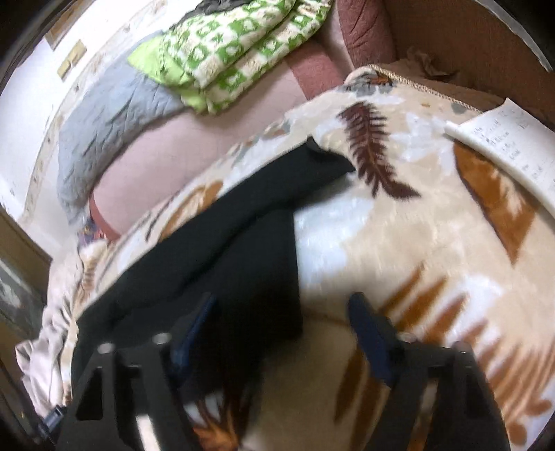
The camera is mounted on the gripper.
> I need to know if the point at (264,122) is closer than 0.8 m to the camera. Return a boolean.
true
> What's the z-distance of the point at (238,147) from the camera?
roughly 36.1 cm
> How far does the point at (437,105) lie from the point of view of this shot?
roughly 17.5 cm
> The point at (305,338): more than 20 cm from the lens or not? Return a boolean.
false
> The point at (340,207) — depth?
roughly 15.7 cm
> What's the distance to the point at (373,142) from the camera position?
roughly 18.4 cm
